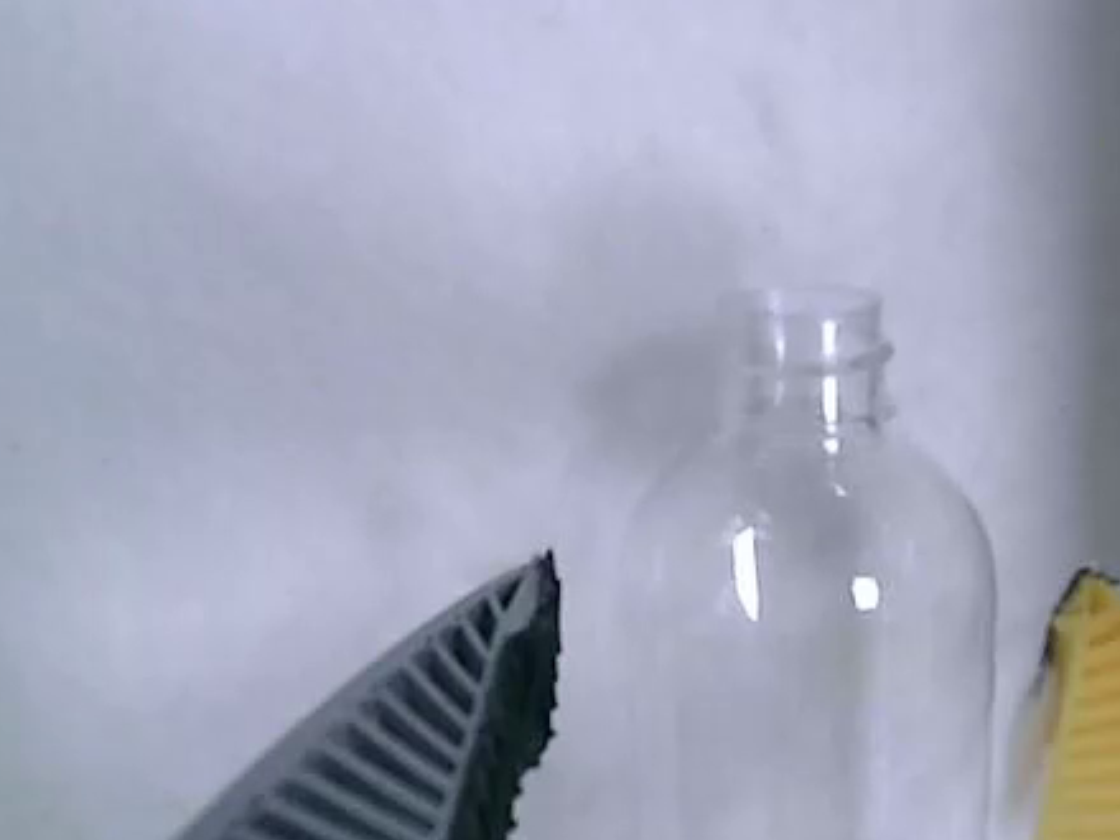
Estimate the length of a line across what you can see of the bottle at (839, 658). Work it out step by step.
Physical span: about 4.8 cm
Endpoints: (635, 658), (988, 658)
Apparent span = 988 - 635 = 353 px
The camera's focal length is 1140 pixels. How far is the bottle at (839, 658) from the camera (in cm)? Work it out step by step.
Distance = focal length * physical span / apparent span = 1140 * 4.8 / 353 = 15.5 cm
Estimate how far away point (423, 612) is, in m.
0.155
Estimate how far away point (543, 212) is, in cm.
14.0
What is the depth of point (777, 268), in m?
0.141
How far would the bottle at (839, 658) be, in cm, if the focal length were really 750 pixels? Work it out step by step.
Distance = focal length * physical span / apparent span = 750 * 4.8 / 353 = 10.2 cm
